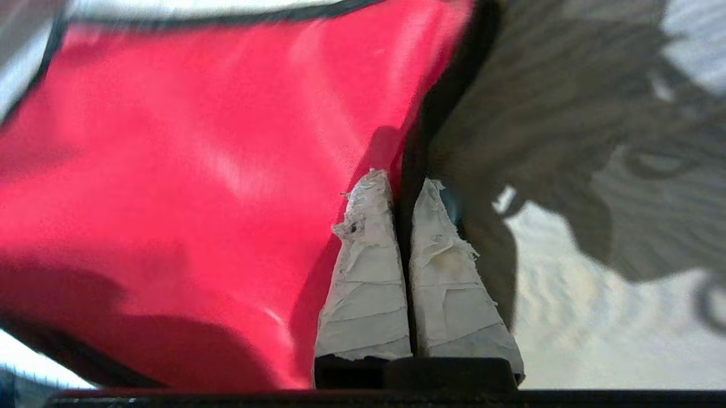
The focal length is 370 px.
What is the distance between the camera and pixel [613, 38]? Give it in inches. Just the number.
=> 7
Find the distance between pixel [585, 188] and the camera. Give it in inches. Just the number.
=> 8
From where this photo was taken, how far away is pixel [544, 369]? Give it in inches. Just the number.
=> 10
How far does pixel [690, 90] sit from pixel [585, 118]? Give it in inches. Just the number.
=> 2
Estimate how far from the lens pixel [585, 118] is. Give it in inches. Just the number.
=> 8
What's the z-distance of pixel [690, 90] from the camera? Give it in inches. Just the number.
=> 7
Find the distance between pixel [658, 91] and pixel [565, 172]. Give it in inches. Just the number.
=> 2
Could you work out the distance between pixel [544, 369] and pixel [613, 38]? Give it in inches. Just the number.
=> 8
